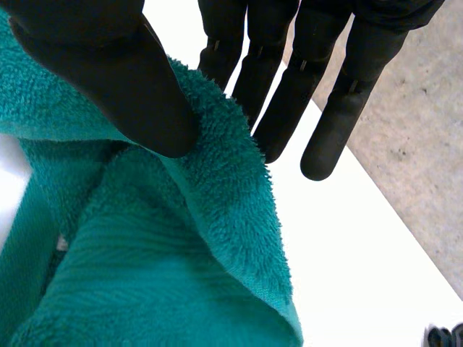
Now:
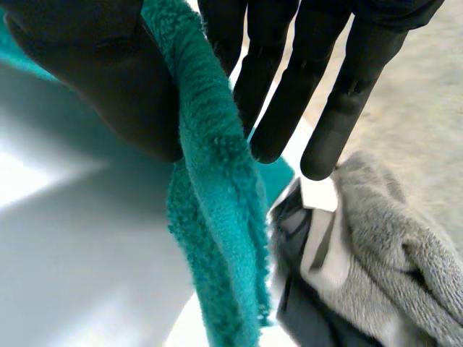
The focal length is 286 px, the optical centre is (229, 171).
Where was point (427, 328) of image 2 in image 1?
out of view
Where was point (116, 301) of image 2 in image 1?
out of view
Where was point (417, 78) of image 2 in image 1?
out of view
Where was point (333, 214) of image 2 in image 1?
out of view
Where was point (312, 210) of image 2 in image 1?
out of view
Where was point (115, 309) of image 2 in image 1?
out of view
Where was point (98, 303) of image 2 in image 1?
out of view
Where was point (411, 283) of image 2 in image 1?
out of view
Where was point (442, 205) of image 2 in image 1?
out of view
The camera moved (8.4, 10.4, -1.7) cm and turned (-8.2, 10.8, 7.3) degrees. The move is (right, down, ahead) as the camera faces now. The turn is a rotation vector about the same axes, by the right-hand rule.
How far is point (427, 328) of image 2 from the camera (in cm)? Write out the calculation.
In image 1: out of view, so can't triangulate
Depth ≈ 19.1 cm
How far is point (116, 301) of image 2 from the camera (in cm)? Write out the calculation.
In image 1: out of view, so can't triangulate
Depth ≈ 15.7 cm
